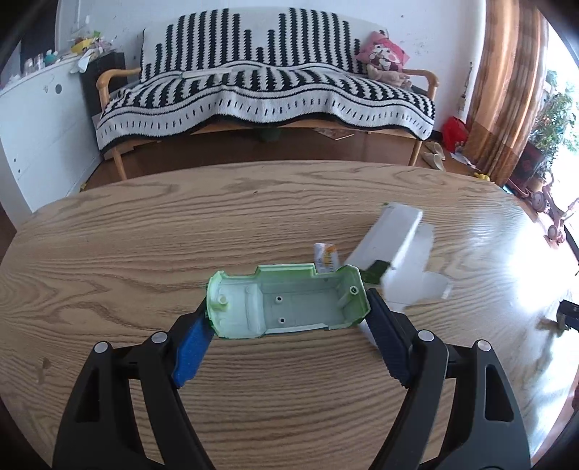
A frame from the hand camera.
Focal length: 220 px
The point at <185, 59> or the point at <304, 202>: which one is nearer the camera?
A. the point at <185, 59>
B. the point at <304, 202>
B
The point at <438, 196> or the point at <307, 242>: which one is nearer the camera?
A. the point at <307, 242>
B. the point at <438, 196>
A
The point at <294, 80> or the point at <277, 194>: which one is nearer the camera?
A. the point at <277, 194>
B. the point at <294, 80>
A
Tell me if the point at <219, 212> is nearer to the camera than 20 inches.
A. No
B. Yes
B
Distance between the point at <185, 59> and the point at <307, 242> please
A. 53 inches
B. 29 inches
A
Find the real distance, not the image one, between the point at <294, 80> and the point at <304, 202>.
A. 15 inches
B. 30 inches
B
